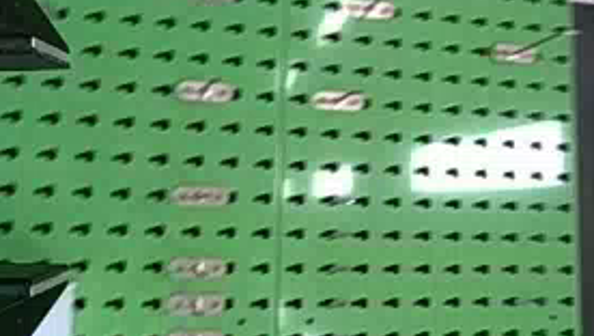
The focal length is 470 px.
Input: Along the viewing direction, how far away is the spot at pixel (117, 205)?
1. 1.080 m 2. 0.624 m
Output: 2
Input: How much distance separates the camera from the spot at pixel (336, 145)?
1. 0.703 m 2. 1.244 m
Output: 1
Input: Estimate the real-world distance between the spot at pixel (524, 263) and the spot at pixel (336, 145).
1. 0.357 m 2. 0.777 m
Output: 1
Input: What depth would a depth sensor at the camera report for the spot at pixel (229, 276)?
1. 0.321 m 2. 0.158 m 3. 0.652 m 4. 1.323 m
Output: 3
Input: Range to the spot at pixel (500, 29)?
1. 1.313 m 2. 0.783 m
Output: 2
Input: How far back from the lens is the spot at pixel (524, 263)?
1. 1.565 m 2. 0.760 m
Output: 2
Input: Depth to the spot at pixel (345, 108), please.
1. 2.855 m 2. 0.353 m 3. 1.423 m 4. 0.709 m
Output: 4
